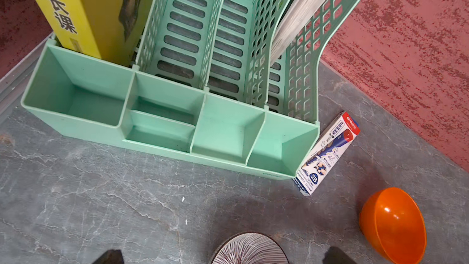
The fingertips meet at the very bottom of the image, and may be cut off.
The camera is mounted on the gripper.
Measured left/right from the fingertips, the glossy orange bowl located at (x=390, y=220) sits 12 inches right.
Seen from the wrist camera, the green organiser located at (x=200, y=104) is offset from the fingertips by 1 inch left.
In the pointing direction, the distance still to close between the jaws and the green organiser is 7 inches.
Measured along the approach axis, the fingertips are short of the glossy orange bowl by 8 inches.
